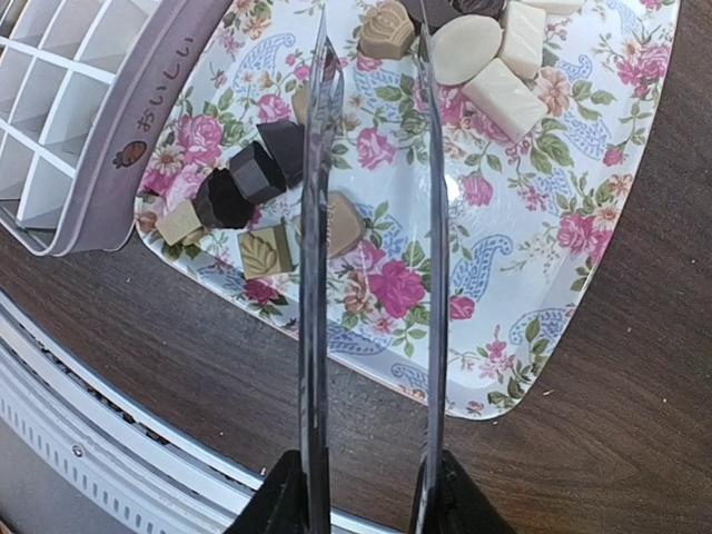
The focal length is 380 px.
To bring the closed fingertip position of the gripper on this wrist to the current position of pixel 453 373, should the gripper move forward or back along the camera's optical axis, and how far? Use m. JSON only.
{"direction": "forward", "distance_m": 0.081}

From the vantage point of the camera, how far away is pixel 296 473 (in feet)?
0.265

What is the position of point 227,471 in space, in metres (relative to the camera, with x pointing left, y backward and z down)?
(0.082, -0.197, 0.126)

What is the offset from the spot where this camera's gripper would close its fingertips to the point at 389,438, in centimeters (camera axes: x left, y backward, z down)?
(-1.4, -9.4, 3.8)

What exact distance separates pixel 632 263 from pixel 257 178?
191 mm

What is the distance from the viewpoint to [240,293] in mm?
168

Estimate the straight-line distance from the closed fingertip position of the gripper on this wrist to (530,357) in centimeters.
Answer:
10.3

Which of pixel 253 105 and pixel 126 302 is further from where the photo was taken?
pixel 126 302

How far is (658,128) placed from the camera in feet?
0.513

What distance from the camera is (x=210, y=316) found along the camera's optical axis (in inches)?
7.42

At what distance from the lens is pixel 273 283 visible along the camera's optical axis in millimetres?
177

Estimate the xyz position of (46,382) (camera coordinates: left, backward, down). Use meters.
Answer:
(0.245, -0.212, 0.092)

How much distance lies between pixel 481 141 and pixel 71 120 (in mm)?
207

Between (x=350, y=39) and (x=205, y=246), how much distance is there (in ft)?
0.411

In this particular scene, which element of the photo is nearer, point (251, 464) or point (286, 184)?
point (286, 184)

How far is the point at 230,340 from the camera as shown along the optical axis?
0.619 ft

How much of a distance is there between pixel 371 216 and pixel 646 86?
0.530ft

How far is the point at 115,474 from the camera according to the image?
0.673 feet

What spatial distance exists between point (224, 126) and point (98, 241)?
0.294ft

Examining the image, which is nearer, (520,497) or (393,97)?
(393,97)

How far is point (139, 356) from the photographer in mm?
196

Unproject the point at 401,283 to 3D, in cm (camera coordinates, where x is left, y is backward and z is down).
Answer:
(-1.8, -17.1, 0.9)

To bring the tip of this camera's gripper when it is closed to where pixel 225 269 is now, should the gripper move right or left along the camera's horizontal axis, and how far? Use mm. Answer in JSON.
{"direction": "left", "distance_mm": 67}

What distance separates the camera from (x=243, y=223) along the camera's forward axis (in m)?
0.163

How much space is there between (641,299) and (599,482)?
11.8cm
